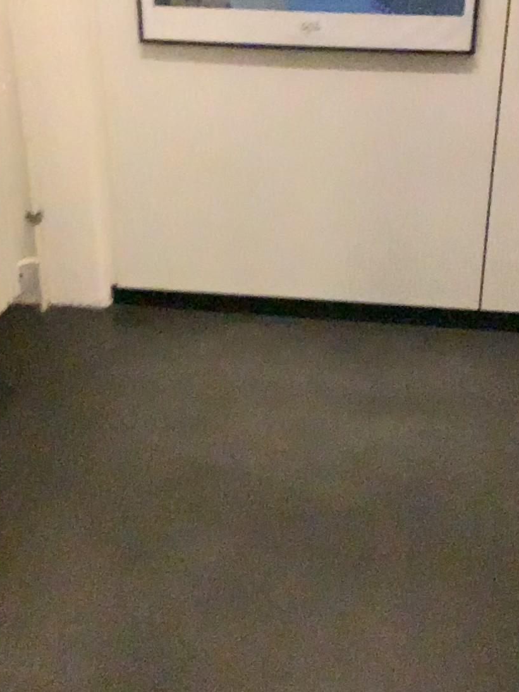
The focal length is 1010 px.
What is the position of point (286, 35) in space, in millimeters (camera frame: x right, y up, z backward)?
(73, 846, -2693)

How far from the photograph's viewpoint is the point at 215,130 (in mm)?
2883

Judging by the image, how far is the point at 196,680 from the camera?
1848 millimetres

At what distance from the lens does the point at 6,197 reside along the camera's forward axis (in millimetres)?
2849

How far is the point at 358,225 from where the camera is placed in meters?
2.94

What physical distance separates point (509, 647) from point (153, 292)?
166cm

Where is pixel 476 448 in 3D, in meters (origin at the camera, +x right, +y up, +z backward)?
(0.53, -0.25, -2.46)

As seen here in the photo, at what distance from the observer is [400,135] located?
279 cm

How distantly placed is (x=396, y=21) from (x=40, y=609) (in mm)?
1687

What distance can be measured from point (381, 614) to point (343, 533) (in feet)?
0.81

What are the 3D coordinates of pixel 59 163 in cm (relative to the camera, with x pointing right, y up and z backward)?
(-60, 54, -299)

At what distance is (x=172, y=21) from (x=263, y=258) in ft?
2.45

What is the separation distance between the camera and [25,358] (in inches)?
113

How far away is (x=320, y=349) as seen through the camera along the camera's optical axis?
114 inches

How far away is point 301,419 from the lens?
102 inches

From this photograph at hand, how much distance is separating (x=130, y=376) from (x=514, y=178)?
121cm

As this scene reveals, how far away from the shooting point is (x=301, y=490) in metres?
2.32
